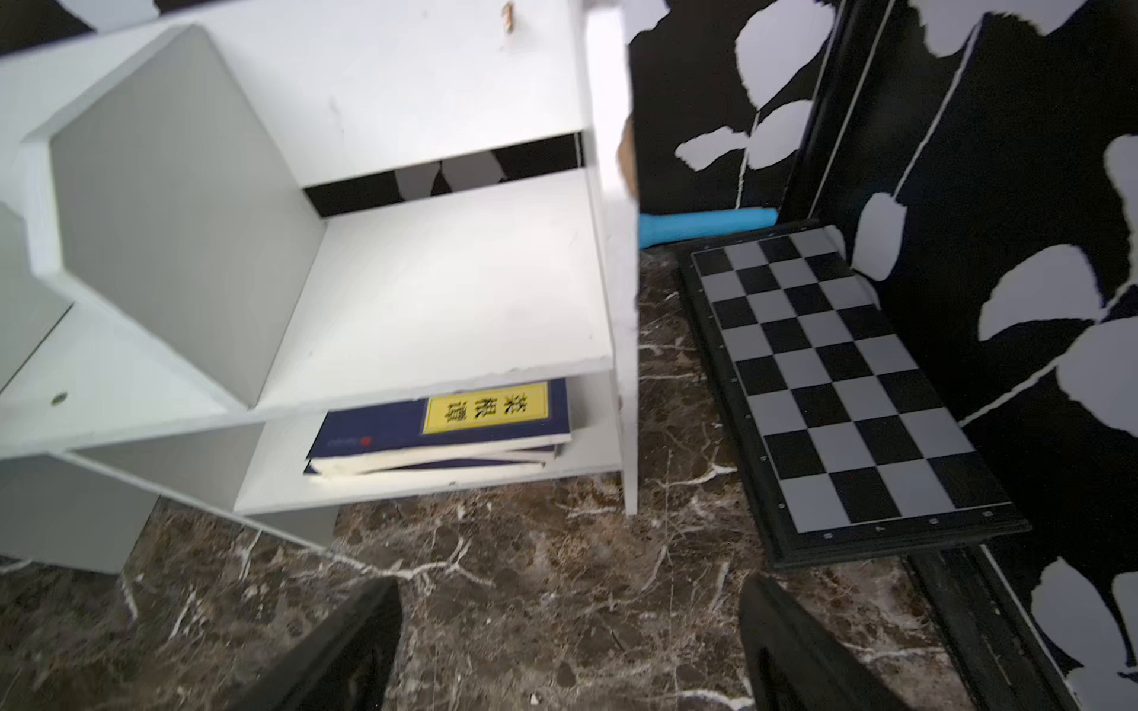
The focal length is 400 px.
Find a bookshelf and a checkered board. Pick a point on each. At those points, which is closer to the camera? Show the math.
Bookshelf: at (207, 314), depth ≈ 18.3 cm
Checkered board: at (867, 477), depth ≈ 33.2 cm
Comparison: 18.3 < 33.2
Closer to the camera: bookshelf
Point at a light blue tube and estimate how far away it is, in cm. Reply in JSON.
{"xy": [661, 228], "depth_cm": 56.1}
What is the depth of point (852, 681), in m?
0.06
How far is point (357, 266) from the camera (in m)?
0.25
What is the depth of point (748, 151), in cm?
51.6
